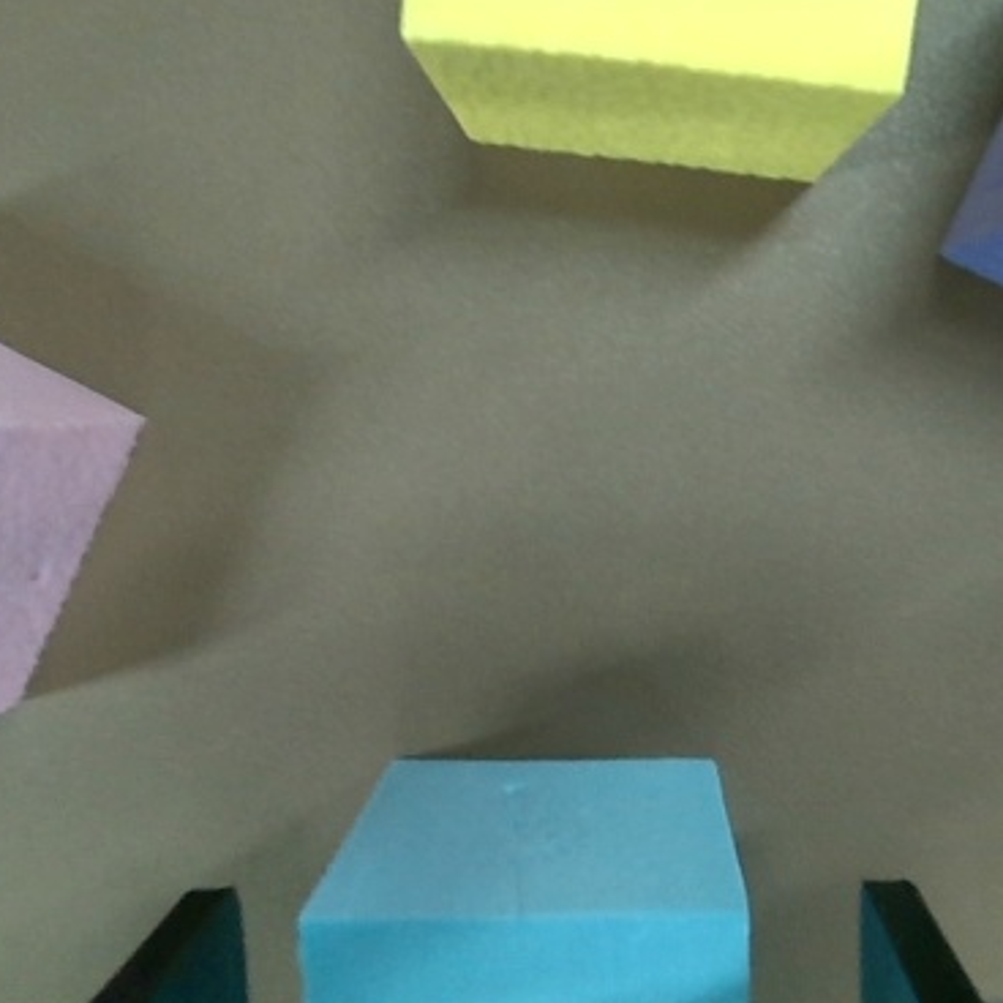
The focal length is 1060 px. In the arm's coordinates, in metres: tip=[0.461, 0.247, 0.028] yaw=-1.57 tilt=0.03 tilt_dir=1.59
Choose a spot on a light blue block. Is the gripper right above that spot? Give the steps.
Light blue block: at (527, 955)
Where the gripper would land: (552, 903)
Error right in the picture: about -0.001 m
Error up in the picture: about 0.006 m (as if seen from straight overhead; perspective puts the point's pixel below the landing spot)
Picture right, in the arm's axes = (cos(yaw), sin(yaw)) = (cos(-1.57), sin(-1.57)) = (0.001, -1.000)
Picture up, in the arm's axes = (-sin(yaw), cos(yaw)) = (1.000, 0.001)
Move = error right * picture right + error up * picture up = -0.001 * (0.001, -1.000) + 0.006 * (1.000, 0.001) = (0.006, 0.001) m
Target = tip + move = (0.461, 0.247) + (0.006, 0.001) = (0.467, 0.248) m
Length of the move = sqrt(0.006^2 + 0.001^2) = 0.006 m
Lined up (within 0.02 m)? 0.006 < 0.02, so yes
